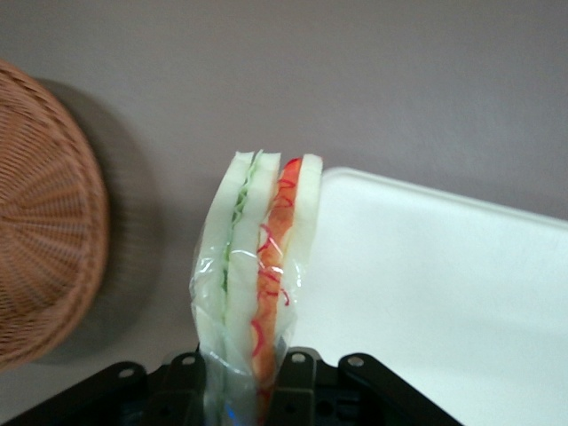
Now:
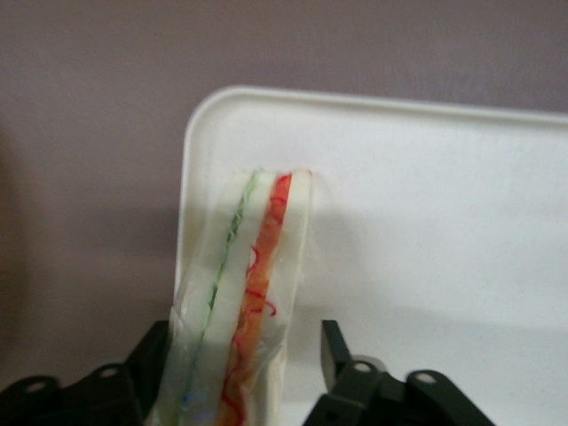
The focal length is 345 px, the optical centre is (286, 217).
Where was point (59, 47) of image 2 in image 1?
[218, 117]
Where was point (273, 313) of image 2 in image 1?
moved
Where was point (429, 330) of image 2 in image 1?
[441, 331]
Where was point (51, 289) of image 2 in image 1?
[177, 282]
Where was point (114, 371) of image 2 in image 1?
on the gripper
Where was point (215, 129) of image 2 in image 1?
[322, 189]
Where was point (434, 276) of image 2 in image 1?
[449, 298]
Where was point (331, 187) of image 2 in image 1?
[393, 236]
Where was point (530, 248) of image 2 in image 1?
[506, 287]
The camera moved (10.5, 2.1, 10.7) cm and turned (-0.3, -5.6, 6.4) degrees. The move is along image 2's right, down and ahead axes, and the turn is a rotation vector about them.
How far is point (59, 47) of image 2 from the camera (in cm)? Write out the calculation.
In image 1: (218, 117)
Lens distortion: small
Corrected for the turn = (218, 117) rotated by (0.3, 5.6, -6.4) degrees = (242, 123)
Parallax in x = 242 - 59 = 183 px
Pixels from centre = 242 - 286 = -44 px
Depth = (focal length * move right - pixels from centre * move ahead) / parallax = (345 * 10.5 - (-44) * 10.7) / 183 = (3622.5 - (-470.8)) / 183 = 4093.3 / 183 = 22.4 cm
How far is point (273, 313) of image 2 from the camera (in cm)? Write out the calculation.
In image 1: it moved, so can't triangulate
Depth by eye ~ 16.1 cm
